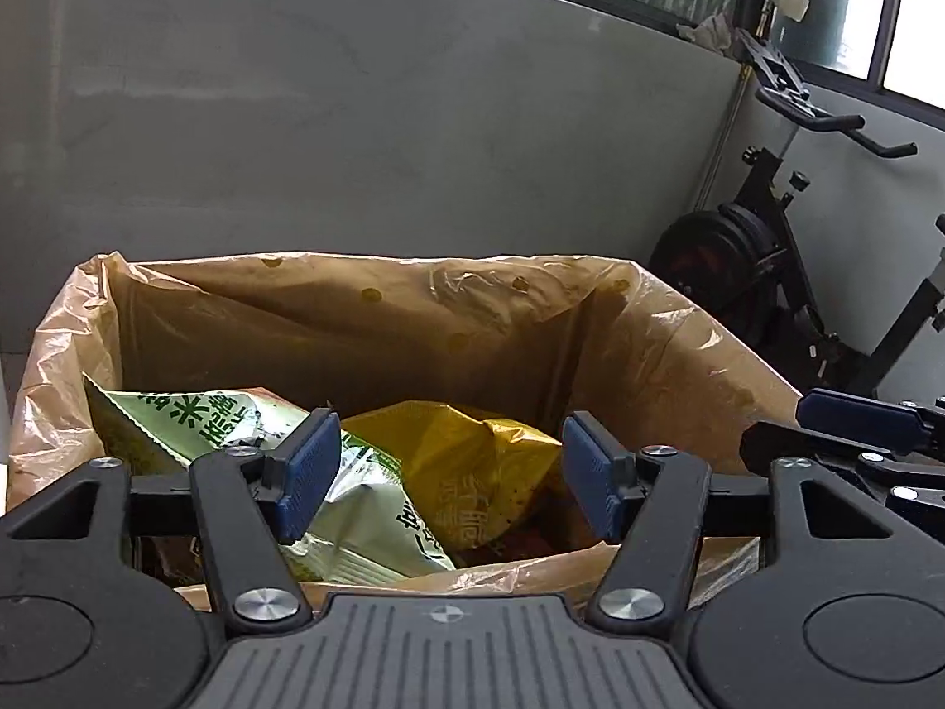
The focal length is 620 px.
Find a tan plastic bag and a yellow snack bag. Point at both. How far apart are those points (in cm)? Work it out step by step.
Tan plastic bag: at (531, 342), depth ≈ 35.5 cm
Yellow snack bag: at (471, 469), depth ≈ 28.0 cm
Difference across the image ≈ 6.4 cm
Depth difference = 35.5 − 28.0 = 7.5 cm
Straight-line distance = √(difference across the image² + depth difference²) = √(6.4² + 7.5²) = 9.9 cm
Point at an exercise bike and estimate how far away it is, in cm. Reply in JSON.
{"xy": [733, 256], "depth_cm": 152.4}
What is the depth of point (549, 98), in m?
1.568
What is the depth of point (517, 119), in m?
1.556
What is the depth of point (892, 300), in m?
1.338
